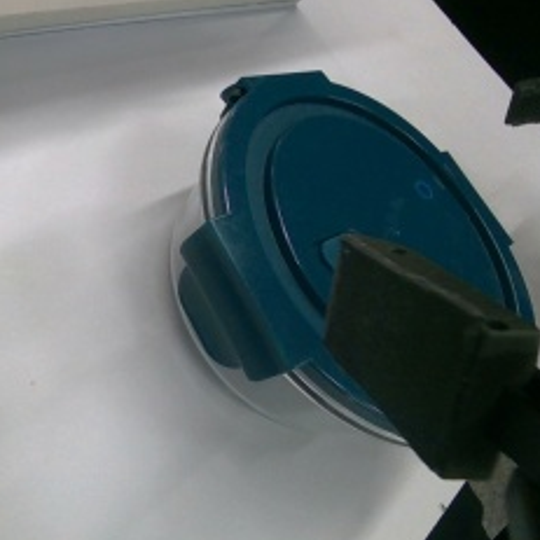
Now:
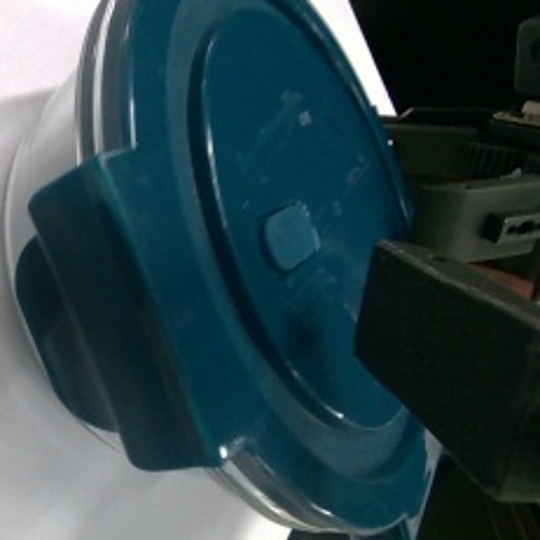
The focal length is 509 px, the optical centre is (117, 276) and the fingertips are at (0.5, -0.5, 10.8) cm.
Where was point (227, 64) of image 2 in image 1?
[290, 159]
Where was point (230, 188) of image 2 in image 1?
[294, 229]
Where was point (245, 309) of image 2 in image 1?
[311, 293]
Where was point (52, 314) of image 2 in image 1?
[198, 305]
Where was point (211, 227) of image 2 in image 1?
[283, 250]
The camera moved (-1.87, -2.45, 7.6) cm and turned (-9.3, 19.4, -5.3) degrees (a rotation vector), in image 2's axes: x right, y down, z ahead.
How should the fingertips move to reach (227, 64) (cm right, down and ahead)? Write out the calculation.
Match in image 1: (290, 159)
Lens distortion: small
With the camera's turn undone = (290, 159) rotated by (9.3, -19.4, 5.3) degrees = (129, 86)
Shift in x = 129 - 227 = -98 px
Pixels from centre = 129 - 117 = 12 px
Depth = (focal length * move right - pixels from centre * move ahead) / shift = (509 * (-1.87) - 12 * 7.6) / (-98) = (-951.83 - 91.2) / (-98) = -1043.03 / (-98) = 10.6 cm
Right of the camera = (x - centre x) * depth / focal length = (227 - 117) * 10.6 / 509 = 2.3 cm
Down from the camera = (y - centre y) * depth / focal length = (64 - 276) * 10.6 / 509 = -4.4 cm
Offset = (right, down, depth) - fingertips = (2.3, -4.4, 10.6) - (0.5, -0.5, 10.8) = (1.8, -3.9, -0.2) cm
Would the fingertips close on that exact spot? no
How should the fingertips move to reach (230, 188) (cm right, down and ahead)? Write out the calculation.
Match in image 1: (294, 229)
Lens distortion: small
With the camera's turn undone = (294, 229) rotated by (9.3, -19.4, 5.3) degrees = (124, 157)
Shift in x = 124 - 230 = -106 px
Pixels from centre = 124 - 117 = 7 px
Depth = (focal length * move right - pixels from centre * move ahead) / shift = (509 * (-1.87) - 7 * 7.6) / (-106) = (-951.83 - 53.2) / (-106) = -1005.03 / (-106) = 9.5 cm
Right of the camera = (x - centre x) * depth / focal length = (230 - 117) * 9.5 / 509 = 2.1 cm
Down from the camera = (y - centre y) * depth / focal length = (188 - 276) * 9.5 / 509 = -1.6 cm
Offset = (right, down, depth) - fingertips = (2.1, -1.6, 9.5) - (0.5, -0.5, 10.8) = (1.6, -1.1, -1.3) cm
Would the fingertips close on that exact spot? maybe
